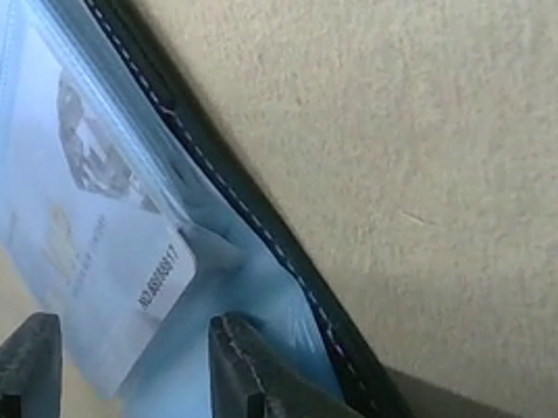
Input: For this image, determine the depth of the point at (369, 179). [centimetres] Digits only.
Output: 11.0
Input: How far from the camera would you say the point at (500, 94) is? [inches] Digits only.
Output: 3.5
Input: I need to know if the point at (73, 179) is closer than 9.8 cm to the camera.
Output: no
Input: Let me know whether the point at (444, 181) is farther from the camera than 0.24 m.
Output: no
